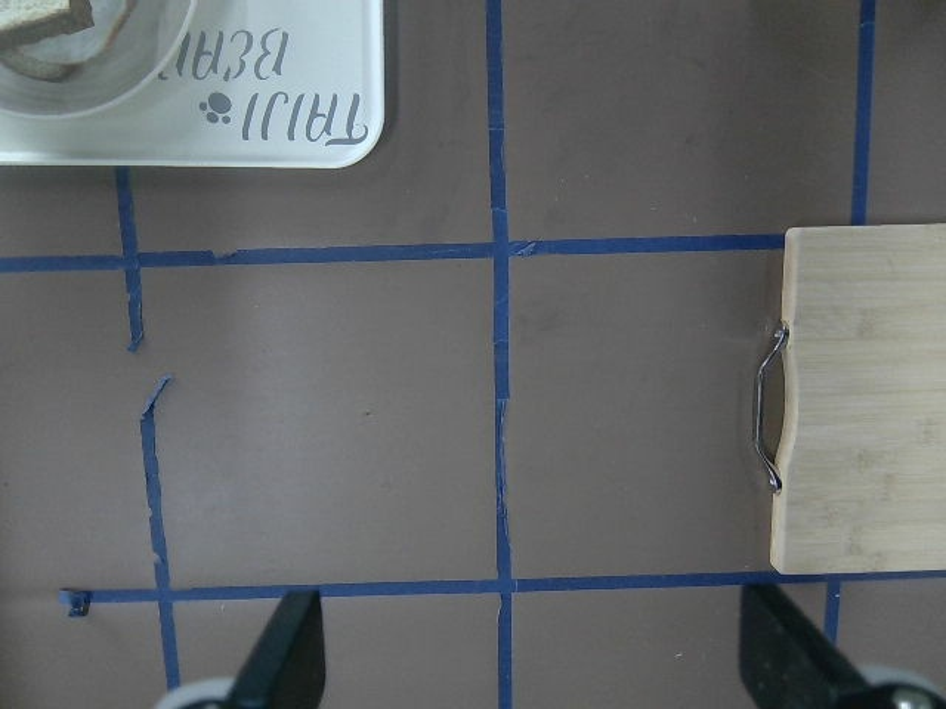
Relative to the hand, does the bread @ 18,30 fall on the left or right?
left
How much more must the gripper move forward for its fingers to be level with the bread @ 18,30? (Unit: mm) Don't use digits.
two hundred fifty-five millimetres
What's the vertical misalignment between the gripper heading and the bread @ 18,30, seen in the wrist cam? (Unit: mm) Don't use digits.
two hundred seventeen millimetres up
